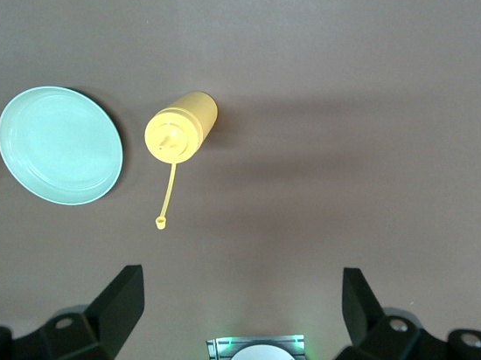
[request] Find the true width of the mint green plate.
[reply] About 20.0 cm.
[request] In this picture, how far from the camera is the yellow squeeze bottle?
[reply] About 37.7 cm.
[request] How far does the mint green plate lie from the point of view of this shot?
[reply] About 55.7 cm.
